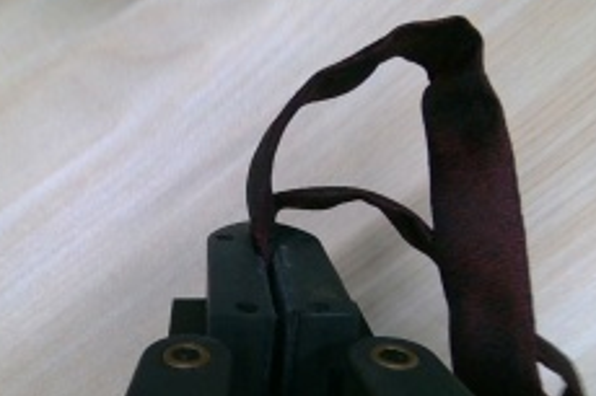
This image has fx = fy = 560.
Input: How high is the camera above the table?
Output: 151 millimeters.
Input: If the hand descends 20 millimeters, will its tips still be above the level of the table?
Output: Yes.
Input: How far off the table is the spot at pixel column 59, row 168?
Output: 0 millimeters.
